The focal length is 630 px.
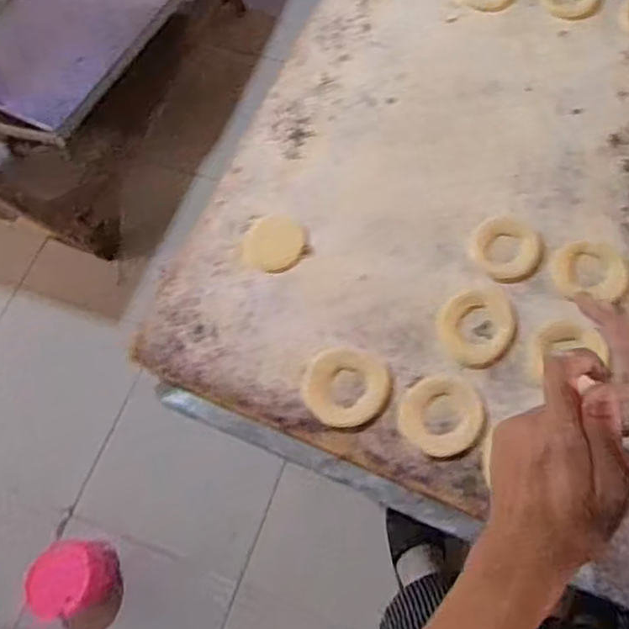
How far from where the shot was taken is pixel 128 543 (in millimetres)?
1613

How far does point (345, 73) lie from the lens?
65.5cm

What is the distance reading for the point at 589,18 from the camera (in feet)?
1.974

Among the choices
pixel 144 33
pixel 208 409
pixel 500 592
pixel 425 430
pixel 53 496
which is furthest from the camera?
pixel 53 496

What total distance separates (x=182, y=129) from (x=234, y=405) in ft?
4.099

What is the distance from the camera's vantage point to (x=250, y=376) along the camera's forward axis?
23.90 inches

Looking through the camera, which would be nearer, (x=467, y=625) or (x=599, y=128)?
(x=467, y=625)

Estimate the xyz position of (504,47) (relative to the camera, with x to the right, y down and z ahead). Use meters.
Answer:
(0.201, -0.284, 0.615)

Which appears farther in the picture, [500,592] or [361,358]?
[361,358]

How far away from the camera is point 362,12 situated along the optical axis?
0.665 meters

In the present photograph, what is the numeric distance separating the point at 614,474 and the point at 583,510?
0.089ft

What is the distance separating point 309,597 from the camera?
4.831 ft

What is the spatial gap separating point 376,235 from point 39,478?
151.2cm

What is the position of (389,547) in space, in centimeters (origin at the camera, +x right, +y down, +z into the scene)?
(16.9, 45.2, 142.9)

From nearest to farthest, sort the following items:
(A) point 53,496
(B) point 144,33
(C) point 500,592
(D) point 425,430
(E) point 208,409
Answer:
(C) point 500,592
(D) point 425,430
(E) point 208,409
(B) point 144,33
(A) point 53,496

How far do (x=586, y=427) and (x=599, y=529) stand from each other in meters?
0.059

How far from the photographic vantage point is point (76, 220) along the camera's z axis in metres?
1.636

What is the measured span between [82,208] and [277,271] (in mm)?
1165

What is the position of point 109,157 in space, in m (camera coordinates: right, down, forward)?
(-0.500, -0.405, 1.645)

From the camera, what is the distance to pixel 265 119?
65.8 cm

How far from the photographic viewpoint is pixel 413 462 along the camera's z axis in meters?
0.561

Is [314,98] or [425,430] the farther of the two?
[314,98]

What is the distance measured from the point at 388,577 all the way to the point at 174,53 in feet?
4.313
